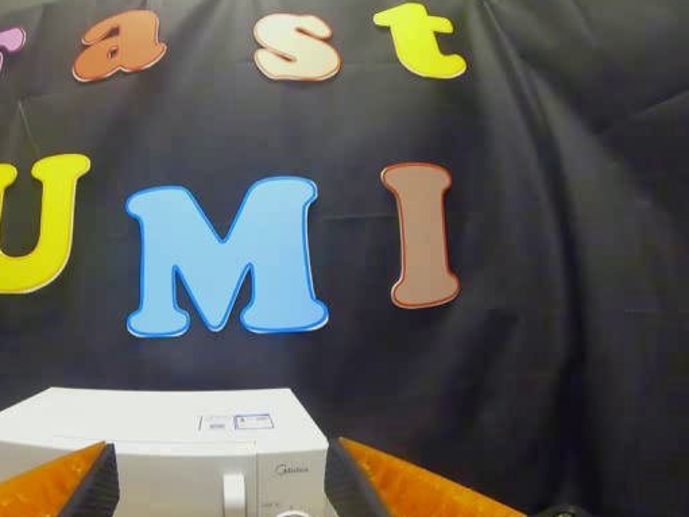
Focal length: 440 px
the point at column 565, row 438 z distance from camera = 0.780 metres
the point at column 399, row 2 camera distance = 0.968 metres
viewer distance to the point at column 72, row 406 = 0.449 metres
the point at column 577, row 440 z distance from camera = 0.769 metres
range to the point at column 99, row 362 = 0.686 metres
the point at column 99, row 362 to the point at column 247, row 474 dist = 0.474 metres
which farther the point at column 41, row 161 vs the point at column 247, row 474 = The point at column 41, row 161
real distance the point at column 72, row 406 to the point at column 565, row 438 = 0.912 metres
